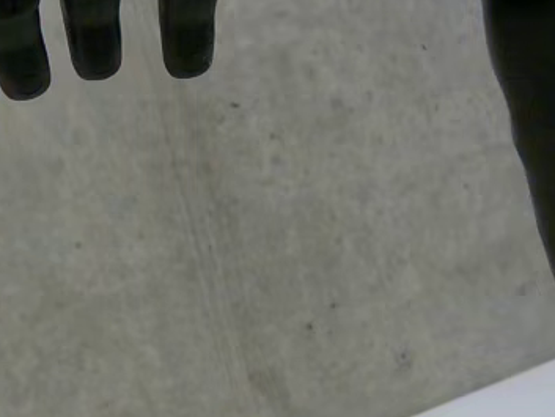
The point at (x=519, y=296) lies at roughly 0.86 m from the camera.
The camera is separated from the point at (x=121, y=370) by 0.65 m.
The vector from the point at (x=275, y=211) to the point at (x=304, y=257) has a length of 0.06 m.
